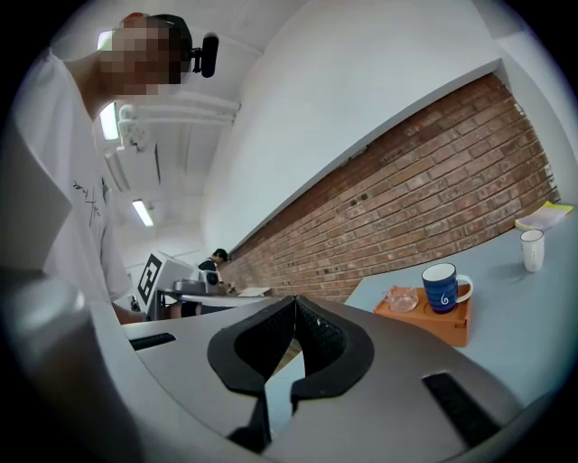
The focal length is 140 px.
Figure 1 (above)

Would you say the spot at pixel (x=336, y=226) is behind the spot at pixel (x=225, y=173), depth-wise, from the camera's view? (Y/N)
N.
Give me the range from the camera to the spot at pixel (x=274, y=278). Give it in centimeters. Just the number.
150.5
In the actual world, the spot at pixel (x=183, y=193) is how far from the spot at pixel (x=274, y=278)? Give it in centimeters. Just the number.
301.4
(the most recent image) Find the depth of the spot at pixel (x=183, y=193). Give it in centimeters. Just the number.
264.1
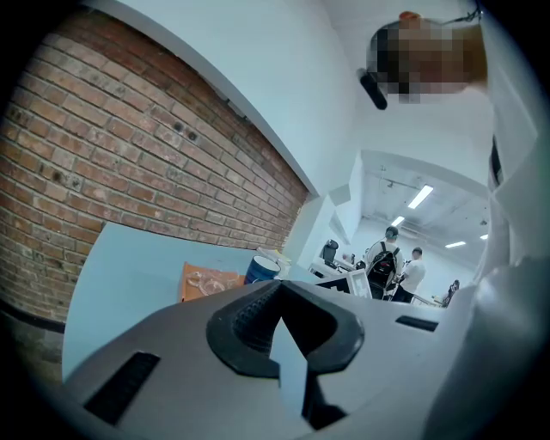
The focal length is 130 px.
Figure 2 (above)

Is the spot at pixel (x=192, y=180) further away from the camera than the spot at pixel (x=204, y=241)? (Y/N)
N.
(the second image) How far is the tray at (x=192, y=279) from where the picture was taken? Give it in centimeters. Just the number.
23.1
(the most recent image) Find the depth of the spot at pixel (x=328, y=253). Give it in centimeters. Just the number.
245.6
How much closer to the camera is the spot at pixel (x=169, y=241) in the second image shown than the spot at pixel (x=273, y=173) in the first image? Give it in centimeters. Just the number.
52.6
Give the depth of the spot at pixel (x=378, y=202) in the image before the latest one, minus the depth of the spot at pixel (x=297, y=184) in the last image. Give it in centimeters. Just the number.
-44.7
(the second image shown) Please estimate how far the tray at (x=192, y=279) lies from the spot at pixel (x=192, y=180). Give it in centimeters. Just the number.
44.3
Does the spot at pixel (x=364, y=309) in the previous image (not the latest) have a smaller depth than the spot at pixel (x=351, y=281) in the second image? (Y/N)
N.
